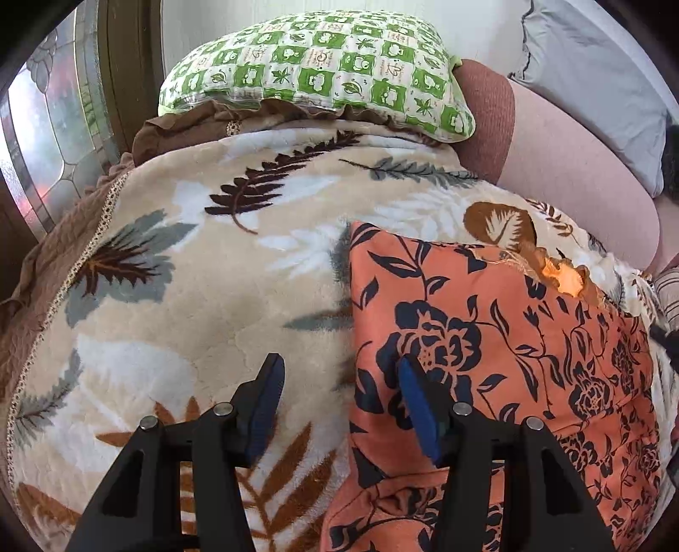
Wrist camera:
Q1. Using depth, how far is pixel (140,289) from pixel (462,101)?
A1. 18.8 inches

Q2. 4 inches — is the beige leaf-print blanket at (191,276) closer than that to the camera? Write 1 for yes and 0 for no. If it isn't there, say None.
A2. 0

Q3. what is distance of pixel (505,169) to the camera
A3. 13.9 inches

